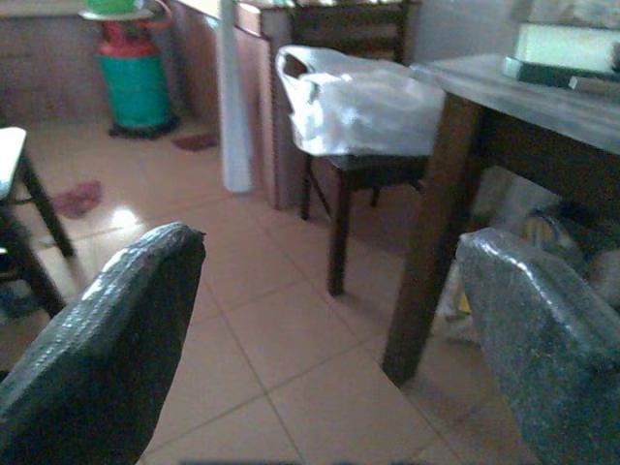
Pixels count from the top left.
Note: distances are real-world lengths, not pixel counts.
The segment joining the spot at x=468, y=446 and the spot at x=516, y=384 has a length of 91.8 centimeters.
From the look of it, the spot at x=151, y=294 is 7.2 centimeters from the camera.
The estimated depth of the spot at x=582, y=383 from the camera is 6.0 centimeters.
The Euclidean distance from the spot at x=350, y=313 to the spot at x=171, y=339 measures 105.1 centimeters.
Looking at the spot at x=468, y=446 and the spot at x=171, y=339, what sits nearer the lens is the spot at x=171, y=339.
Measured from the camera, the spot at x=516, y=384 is 7.7 centimeters away.
